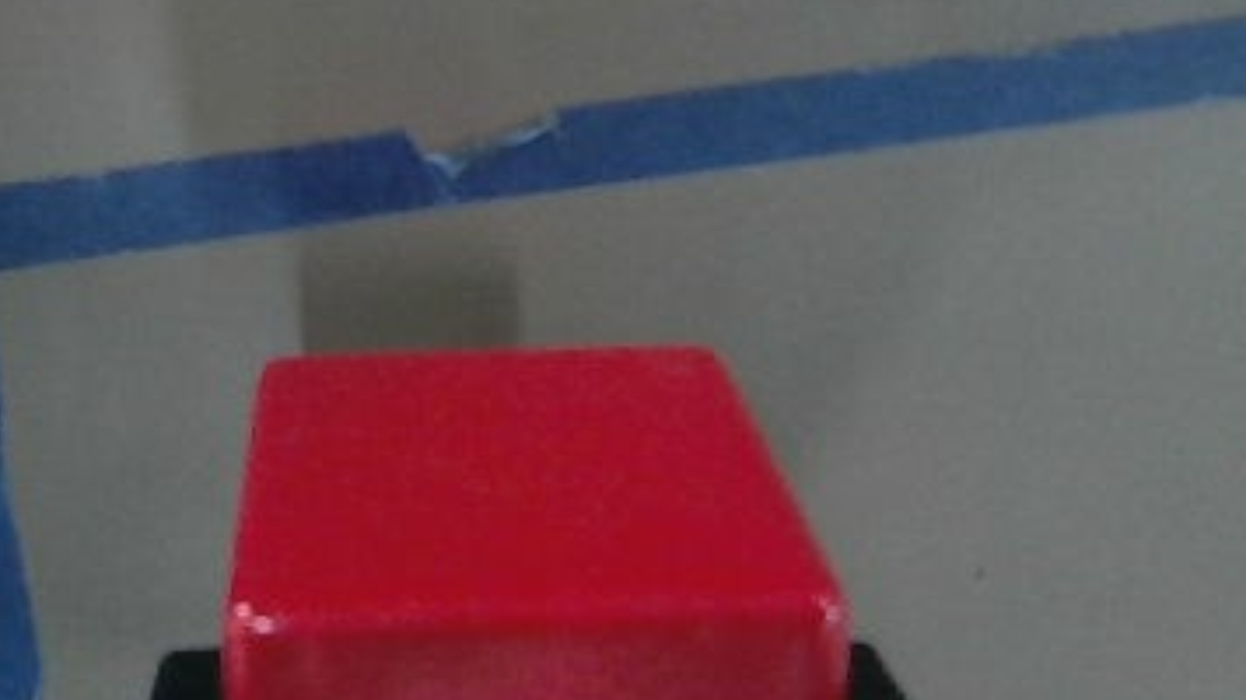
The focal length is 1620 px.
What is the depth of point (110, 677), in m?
0.198
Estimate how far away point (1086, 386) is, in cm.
19.9
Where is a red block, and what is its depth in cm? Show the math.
Pixel: (537, 628)
Edges: (225, 668), (845, 668)
Size in pixels = 845 - 225 = 620 px
Real size ≈ 4.9 cm
Distance from the camera = focal length · real size / size in pixels = 1620 · 4.9 / 620 = 12.8 cm
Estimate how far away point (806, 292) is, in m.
0.192
